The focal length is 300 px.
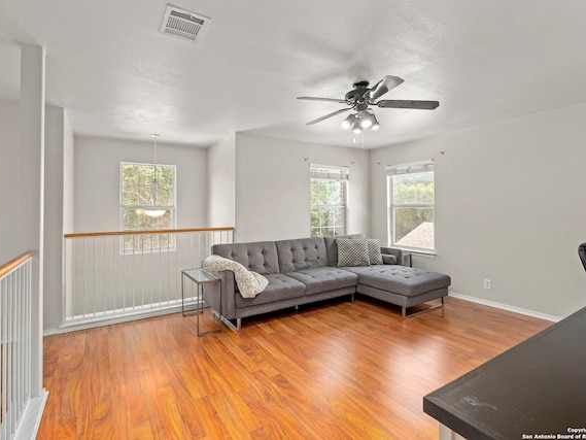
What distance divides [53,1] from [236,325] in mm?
3166

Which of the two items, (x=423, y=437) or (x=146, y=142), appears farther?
(x=146, y=142)

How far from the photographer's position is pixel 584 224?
3.51 metres

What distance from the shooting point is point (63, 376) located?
2396mm

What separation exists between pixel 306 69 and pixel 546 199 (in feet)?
11.0

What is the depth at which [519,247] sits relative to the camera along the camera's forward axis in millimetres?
3998

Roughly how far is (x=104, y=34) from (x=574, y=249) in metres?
5.00

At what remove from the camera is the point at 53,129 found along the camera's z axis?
10.8ft

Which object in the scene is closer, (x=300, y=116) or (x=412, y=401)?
(x=412, y=401)

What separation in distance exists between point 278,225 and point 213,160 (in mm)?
1743

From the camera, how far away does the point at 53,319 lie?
325 cm

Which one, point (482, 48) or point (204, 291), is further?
point (204, 291)

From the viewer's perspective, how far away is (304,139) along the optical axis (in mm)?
5113

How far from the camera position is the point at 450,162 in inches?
184

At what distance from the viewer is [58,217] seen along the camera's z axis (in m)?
3.27

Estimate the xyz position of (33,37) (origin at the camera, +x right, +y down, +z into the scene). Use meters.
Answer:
(-1.78, -1.25, 2.00)

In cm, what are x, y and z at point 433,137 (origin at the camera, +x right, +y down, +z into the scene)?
(222, -131, 491)

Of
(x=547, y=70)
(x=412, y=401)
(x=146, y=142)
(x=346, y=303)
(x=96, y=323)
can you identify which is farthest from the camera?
(x=146, y=142)

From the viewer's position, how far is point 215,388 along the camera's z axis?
2271 mm

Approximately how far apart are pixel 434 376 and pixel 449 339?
85 cm

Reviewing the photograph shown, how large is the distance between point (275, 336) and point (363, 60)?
2.72m

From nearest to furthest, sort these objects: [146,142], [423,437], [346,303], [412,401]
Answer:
[423,437]
[412,401]
[346,303]
[146,142]

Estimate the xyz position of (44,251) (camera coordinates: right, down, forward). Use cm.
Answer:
(-274, 35, 323)
